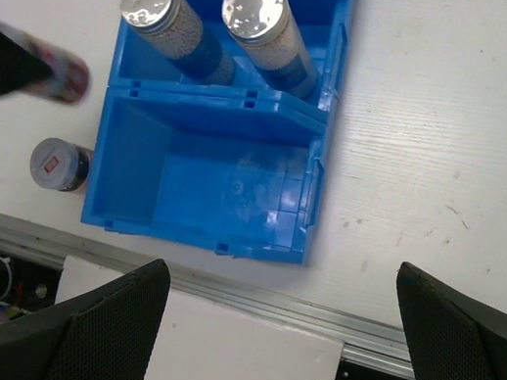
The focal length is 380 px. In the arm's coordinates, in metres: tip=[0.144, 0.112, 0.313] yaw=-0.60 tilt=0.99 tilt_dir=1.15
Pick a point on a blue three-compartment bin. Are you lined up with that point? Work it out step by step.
Blue three-compartment bin: pixel (213, 167)
Spot straight below the gripper: (361, 263)
Gap right in the picture ≈ -0.188 m
Gap up in the picture ≈ 0.120 m
Picture right, in the arm's axes = (cos(yaw), sin(yaw)) = (cos(-0.60), sin(-0.60)) = (0.825, -0.565)
Picture up, in the arm's axes = (-sin(yaw), cos(yaw)) = (0.565, 0.825)
Move = gap right · picture right + gap up · picture up = -0.188 · (0.825, -0.565) + 0.120 · (0.565, 0.825) = (-0.087, 0.205) m
Goal = tip + move = (0.144, 0.112) + (-0.087, 0.205) = (0.057, 0.317) m
Length of the move = √((-0.087)² + 0.205²) = 0.223 m
Lined up (within 0.02 m)? 0.223 ≥ 0.02, so no
